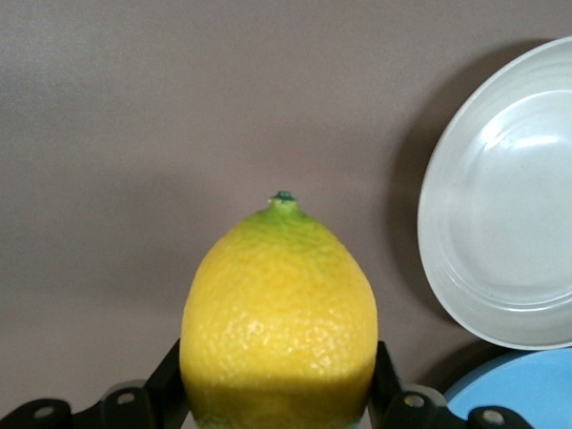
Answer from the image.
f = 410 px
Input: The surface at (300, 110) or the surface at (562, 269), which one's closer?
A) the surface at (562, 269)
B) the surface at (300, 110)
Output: B) the surface at (300, 110)
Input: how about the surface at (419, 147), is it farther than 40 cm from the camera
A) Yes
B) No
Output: B) No
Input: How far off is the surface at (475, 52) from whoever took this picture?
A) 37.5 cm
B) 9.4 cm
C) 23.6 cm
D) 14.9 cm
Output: C) 23.6 cm
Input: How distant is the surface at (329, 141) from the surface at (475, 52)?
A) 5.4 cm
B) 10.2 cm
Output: B) 10.2 cm
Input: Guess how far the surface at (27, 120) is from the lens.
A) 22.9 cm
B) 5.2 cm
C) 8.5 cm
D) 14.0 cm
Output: A) 22.9 cm
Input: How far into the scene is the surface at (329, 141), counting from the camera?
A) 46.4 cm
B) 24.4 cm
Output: B) 24.4 cm
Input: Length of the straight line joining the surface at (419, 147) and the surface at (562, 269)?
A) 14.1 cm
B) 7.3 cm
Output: A) 14.1 cm
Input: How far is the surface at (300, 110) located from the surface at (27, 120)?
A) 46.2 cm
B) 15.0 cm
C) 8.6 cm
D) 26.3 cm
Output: B) 15.0 cm
